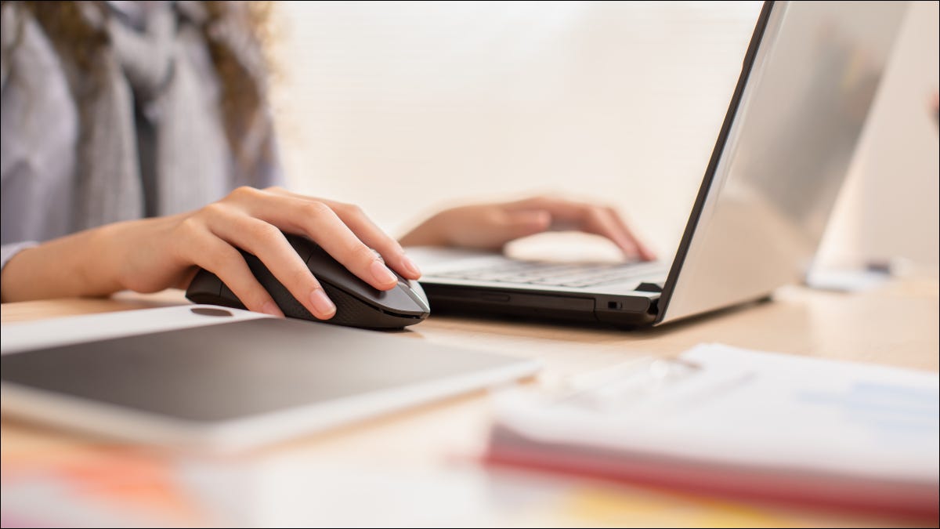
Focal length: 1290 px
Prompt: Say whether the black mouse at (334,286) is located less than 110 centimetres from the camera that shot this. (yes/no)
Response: Yes.

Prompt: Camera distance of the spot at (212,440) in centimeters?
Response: 38.1 centimetres.

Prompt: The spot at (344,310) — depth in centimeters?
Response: 56.1 centimetres.

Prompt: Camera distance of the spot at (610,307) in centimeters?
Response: 58.6 centimetres.

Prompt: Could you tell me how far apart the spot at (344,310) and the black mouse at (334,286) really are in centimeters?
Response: 1.1 centimetres.

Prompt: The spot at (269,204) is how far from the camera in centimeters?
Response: 59.0 centimetres.

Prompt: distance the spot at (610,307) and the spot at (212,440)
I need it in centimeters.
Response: 25.0 centimetres.

